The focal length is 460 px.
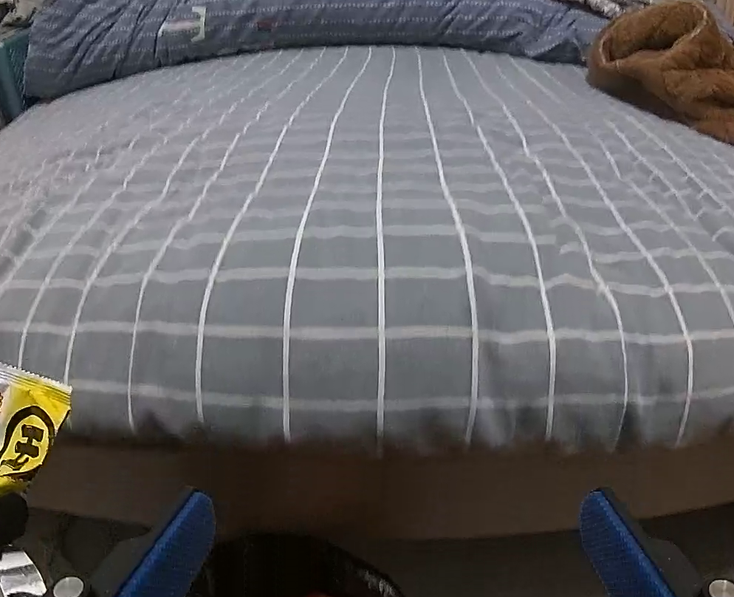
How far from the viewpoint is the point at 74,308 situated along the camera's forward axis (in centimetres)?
25.7

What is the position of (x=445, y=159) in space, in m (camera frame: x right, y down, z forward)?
(0.066, -0.123, 0.383)

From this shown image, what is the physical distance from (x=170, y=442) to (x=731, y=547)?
0.872 m

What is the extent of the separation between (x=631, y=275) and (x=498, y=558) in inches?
20.02

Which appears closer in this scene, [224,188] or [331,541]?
[224,188]

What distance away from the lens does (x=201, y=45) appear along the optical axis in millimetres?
920

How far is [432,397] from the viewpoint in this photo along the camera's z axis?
22.8 cm

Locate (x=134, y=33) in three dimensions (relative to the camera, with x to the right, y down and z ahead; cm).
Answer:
(-57.8, -67.7, 88.2)

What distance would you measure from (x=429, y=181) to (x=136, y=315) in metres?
0.232

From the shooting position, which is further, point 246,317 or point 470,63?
point 470,63

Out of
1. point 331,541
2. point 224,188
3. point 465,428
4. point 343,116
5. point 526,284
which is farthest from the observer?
point 343,116

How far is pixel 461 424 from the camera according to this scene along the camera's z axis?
230 mm

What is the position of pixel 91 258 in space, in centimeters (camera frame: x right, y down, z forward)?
(-20.3, -3.6, 29.2)

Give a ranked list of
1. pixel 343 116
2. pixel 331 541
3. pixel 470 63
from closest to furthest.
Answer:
1. pixel 331 541
2. pixel 343 116
3. pixel 470 63

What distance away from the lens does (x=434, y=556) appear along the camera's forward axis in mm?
587

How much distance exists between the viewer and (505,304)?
24.4cm

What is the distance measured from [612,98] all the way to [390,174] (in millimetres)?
546

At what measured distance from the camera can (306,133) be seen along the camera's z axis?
17.55 inches

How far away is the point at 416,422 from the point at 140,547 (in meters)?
0.171

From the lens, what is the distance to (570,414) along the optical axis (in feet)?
0.748

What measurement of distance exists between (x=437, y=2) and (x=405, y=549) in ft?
3.480

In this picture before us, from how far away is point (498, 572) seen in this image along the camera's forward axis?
558mm

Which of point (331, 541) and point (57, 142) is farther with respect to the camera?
point (57, 142)
